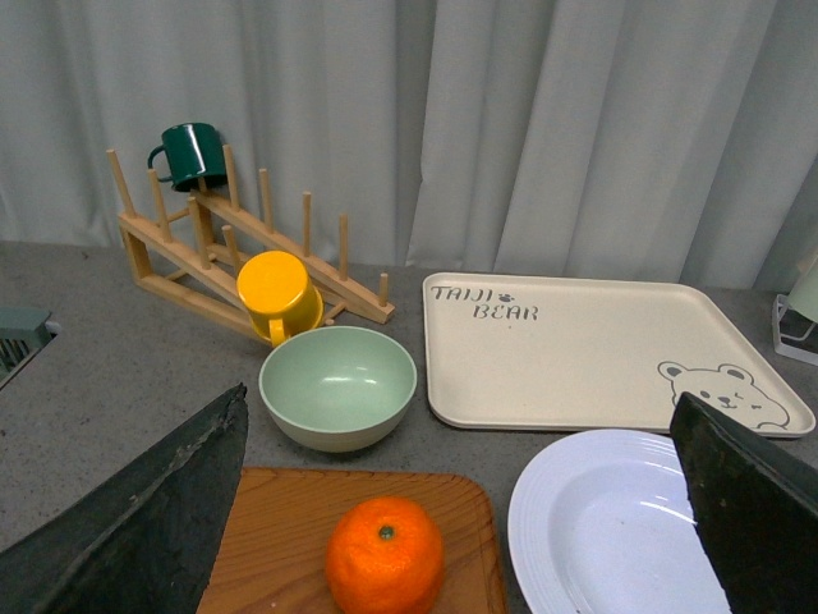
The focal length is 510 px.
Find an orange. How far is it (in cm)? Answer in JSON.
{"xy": [384, 555], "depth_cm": 29.2}
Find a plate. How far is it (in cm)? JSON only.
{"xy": [611, 537], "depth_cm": 39.2}
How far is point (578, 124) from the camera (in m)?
0.611
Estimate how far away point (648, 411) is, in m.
0.518
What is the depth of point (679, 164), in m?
0.635
